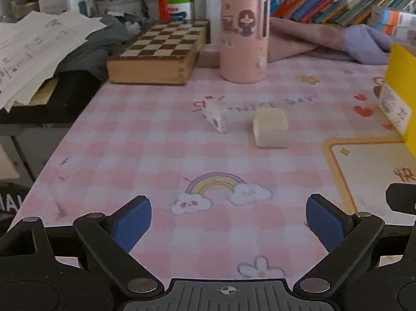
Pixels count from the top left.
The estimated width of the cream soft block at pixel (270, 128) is 4 centimeters.
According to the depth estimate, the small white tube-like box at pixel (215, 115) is 39 centimeters from the camera.
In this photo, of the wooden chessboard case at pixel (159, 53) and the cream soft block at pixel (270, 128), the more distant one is the wooden chessboard case.
